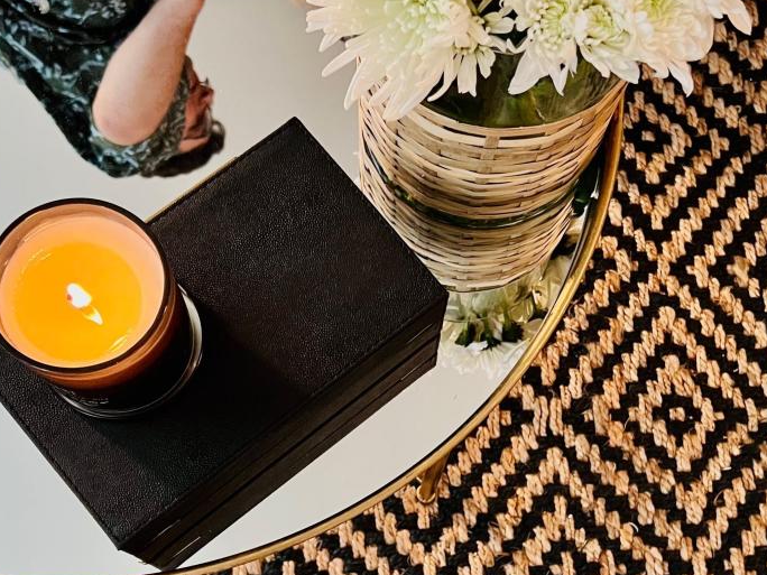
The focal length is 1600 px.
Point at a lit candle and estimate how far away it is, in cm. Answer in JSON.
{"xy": [92, 307], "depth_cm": 81.5}
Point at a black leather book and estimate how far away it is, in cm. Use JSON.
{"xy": [260, 356], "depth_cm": 83.4}
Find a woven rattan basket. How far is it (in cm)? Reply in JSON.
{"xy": [479, 187], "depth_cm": 77.6}
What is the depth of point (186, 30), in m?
0.93
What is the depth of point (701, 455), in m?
1.17
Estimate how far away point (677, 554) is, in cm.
115.3
